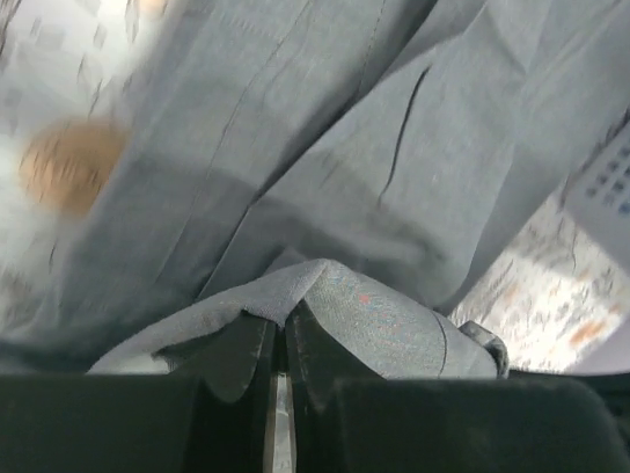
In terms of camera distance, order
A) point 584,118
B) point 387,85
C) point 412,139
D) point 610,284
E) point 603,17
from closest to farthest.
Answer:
point 387,85 → point 412,139 → point 603,17 → point 584,118 → point 610,284

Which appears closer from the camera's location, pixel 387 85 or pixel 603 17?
pixel 387 85

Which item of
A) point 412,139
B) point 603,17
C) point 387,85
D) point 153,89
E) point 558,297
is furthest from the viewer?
point 558,297

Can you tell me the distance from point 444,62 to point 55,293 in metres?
0.193

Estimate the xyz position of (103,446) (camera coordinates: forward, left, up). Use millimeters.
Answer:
(29, 14, -14)

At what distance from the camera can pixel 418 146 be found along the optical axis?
222 mm

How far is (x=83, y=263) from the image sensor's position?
6.91 inches

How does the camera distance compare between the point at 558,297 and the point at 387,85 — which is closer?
the point at 387,85

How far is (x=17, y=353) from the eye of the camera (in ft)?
0.585

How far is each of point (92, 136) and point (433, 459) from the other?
158 millimetres

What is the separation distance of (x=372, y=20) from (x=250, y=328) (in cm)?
13.5

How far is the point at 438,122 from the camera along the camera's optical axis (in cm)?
22.1

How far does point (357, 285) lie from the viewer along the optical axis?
0.570ft

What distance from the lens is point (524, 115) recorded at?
0.837 feet

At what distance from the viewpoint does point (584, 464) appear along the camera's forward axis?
0.031 meters

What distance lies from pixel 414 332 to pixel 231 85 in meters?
0.119

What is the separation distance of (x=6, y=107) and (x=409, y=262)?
0.659 ft

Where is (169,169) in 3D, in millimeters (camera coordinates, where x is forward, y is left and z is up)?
(171, 56, 25)

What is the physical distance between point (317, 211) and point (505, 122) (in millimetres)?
113

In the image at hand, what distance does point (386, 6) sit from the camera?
0.180 m

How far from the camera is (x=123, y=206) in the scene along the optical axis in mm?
171

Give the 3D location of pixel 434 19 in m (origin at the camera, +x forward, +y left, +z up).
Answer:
(0.190, -0.049, 0.089)

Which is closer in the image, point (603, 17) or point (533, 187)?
point (603, 17)
